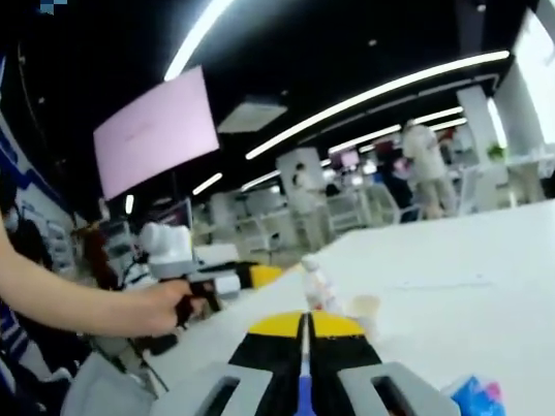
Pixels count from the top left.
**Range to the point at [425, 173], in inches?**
87.4 in.

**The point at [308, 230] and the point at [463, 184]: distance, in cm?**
265.1 cm.

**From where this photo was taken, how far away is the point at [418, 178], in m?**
2.341 m.

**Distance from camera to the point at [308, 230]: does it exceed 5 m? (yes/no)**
No.

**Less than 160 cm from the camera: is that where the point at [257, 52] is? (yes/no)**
No.

